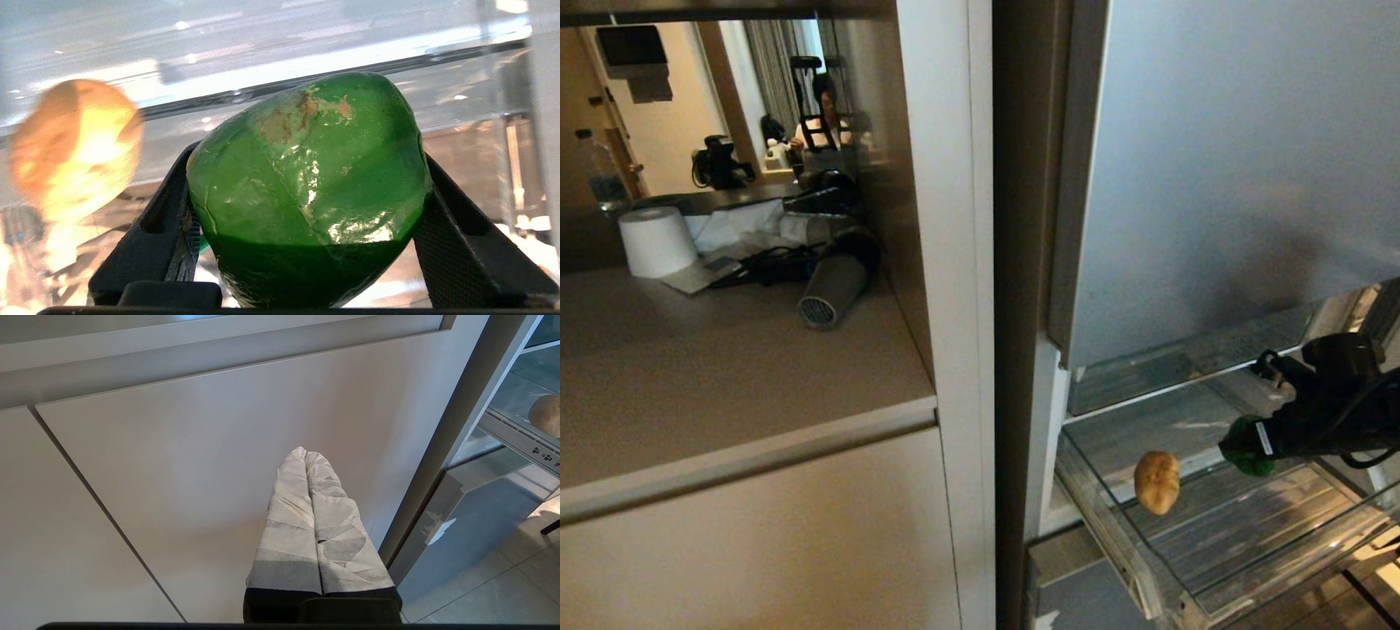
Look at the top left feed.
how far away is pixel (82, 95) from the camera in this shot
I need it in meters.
0.174
